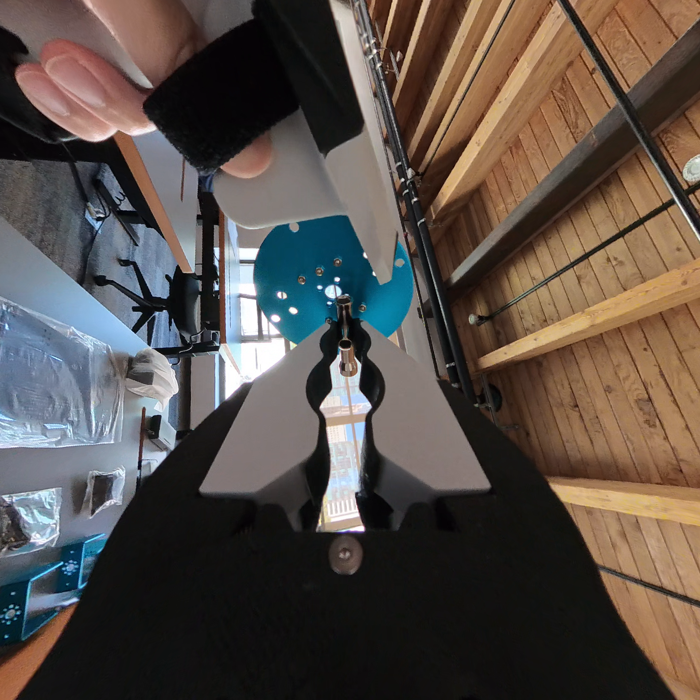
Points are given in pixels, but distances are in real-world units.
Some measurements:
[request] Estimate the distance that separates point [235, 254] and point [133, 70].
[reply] Approximately 2.49 meters.
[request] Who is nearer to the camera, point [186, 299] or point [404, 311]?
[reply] Pretty sure it's point [404, 311].
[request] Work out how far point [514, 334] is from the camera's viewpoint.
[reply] 3.09 meters from the camera.
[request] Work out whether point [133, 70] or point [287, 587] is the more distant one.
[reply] Point [133, 70] is more distant.
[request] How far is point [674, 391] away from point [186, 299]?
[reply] That's roughly 3.21 meters.
